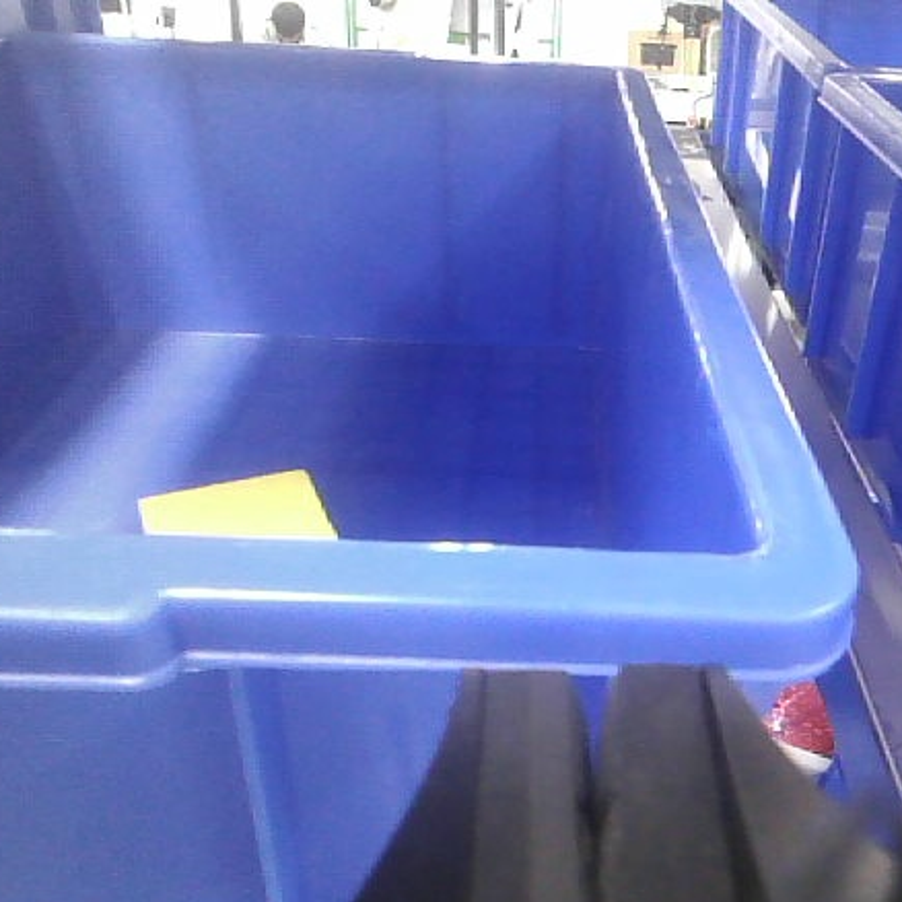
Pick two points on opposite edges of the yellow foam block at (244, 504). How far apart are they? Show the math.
True size ≈ 6.3 cm
Edge pixels: (139, 504), (322, 504)
Apparent size = 322 - 139 = 183 px
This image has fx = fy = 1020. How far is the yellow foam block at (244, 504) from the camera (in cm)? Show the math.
Depth = focal length × true size / apparent size = 1020 × 6.3 / 183 = 35.1 cm
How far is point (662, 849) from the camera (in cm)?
7.9
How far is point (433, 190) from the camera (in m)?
0.57
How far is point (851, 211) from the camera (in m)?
0.56
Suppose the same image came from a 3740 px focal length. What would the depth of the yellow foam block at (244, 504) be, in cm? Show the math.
Depth = focal length × true size / apparent size = 3740 × 6.3 / 183 = 128.8 cm
